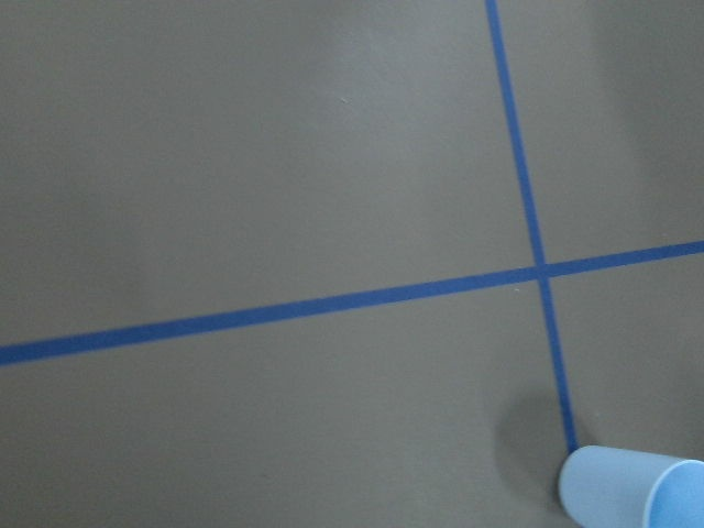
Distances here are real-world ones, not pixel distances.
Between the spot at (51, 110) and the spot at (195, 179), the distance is 8.2 centimetres.
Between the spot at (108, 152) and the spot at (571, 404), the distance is 35.2 centimetres.
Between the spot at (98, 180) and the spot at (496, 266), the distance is 25.9 centimetres.
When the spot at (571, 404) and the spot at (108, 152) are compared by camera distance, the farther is the spot at (571, 404).
